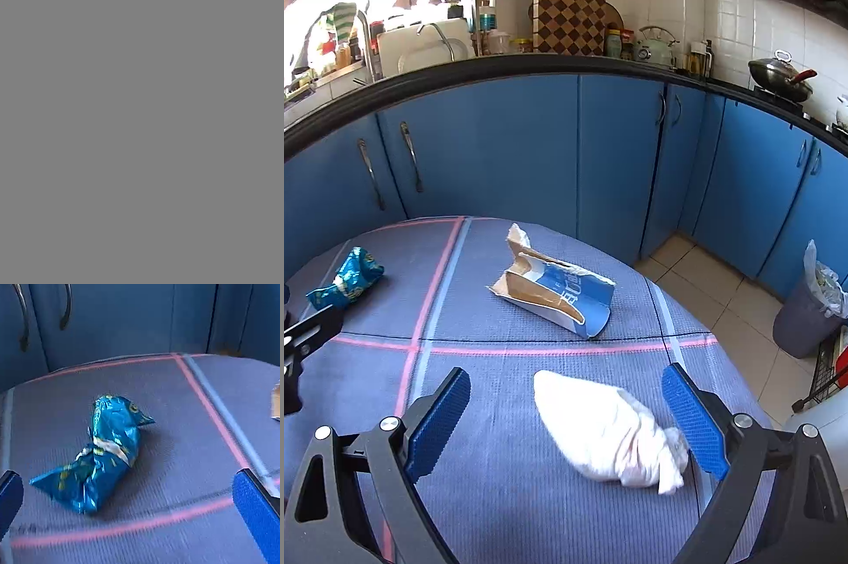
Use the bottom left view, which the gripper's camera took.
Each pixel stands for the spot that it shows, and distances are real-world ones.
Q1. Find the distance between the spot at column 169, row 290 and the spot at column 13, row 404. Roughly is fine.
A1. 45 centimeters.

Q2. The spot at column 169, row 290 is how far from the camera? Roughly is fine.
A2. 51 centimeters.

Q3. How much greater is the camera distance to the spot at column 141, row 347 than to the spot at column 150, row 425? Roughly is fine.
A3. 33 centimeters.

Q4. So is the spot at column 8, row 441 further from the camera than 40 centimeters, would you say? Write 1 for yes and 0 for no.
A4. 0

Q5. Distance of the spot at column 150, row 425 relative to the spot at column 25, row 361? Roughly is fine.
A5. 19 centimeters.

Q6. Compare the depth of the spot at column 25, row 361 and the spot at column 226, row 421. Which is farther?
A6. The spot at column 25, row 361.

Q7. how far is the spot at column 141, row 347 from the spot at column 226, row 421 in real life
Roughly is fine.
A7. 37 centimeters.

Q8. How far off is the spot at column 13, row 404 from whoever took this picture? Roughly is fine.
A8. 20 centimeters.

